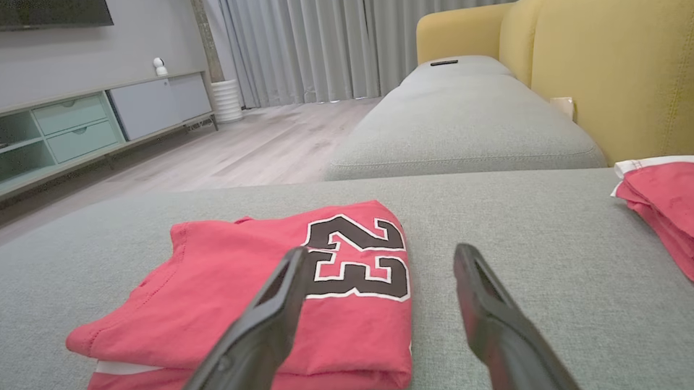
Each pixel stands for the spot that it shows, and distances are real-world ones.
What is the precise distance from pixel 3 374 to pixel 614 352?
0.415 meters

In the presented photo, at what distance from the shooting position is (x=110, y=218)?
0.514m

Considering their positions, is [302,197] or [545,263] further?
[302,197]

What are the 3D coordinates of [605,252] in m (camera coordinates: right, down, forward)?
(0.199, 0.044, 0.254)

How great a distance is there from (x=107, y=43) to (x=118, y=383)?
3137 millimetres

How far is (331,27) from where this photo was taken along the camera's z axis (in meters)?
3.787

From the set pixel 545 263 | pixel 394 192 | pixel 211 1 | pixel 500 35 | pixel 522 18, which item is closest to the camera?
pixel 545 263

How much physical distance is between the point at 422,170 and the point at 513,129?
0.669 feet

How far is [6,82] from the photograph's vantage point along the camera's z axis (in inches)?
80.59

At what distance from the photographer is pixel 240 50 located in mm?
4152

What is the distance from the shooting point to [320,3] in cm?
372.8

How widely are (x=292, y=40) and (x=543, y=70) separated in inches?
125.81

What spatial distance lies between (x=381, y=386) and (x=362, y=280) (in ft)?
0.206

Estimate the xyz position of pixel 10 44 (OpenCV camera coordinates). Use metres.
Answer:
(-1.840, -0.823, 2.083)

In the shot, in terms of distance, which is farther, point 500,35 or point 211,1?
point 211,1

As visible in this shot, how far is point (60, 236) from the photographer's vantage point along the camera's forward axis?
1.591 ft

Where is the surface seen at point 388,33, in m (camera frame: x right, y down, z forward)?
(0.417, -1.598, 3.665)

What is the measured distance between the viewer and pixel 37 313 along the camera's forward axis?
317mm

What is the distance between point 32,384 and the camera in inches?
9.65

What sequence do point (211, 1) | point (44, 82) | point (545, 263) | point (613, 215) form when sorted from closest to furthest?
point (545, 263)
point (613, 215)
point (44, 82)
point (211, 1)

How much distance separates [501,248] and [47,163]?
2.407m

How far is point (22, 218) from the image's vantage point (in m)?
1.813
